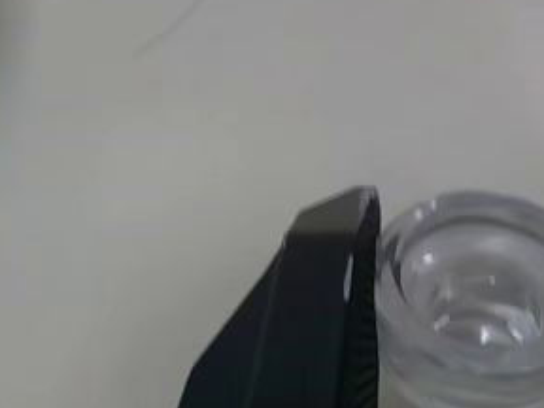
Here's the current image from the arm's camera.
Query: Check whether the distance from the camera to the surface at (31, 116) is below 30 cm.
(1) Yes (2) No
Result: (1) Yes
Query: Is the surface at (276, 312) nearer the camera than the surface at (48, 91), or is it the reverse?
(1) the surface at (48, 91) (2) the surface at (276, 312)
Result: (2) the surface at (276, 312)
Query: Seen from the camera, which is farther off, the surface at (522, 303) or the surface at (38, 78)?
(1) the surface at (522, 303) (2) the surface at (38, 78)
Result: (2) the surface at (38, 78)
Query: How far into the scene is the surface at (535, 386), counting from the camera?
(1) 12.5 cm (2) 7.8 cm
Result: (2) 7.8 cm
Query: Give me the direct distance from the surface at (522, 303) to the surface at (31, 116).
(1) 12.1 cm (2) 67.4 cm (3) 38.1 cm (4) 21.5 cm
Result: (1) 12.1 cm
